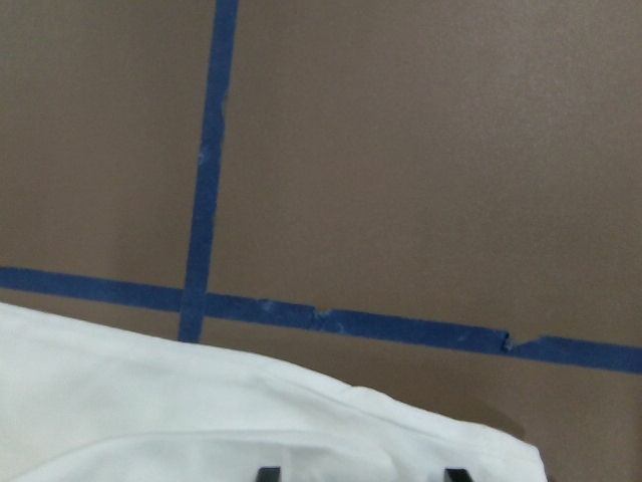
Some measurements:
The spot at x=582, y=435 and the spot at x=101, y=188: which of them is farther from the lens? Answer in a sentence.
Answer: Of the pair the spot at x=582, y=435 and the spot at x=101, y=188, the one farther out is the spot at x=101, y=188.
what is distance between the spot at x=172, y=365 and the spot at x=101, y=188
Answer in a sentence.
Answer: The straight-line distance between the spot at x=172, y=365 and the spot at x=101, y=188 is 8.2 cm.
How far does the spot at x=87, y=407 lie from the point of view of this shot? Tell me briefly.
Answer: The spot at x=87, y=407 sits 18.3 cm from the camera.
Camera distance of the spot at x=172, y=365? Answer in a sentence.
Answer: By my estimate, the spot at x=172, y=365 is 18.4 cm from the camera.
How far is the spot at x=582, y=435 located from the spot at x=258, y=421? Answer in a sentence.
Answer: The spot at x=582, y=435 and the spot at x=258, y=421 sit about 12.0 cm from each other.
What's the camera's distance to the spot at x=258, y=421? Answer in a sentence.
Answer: Looking through the camera, the spot at x=258, y=421 is about 17.4 cm away.
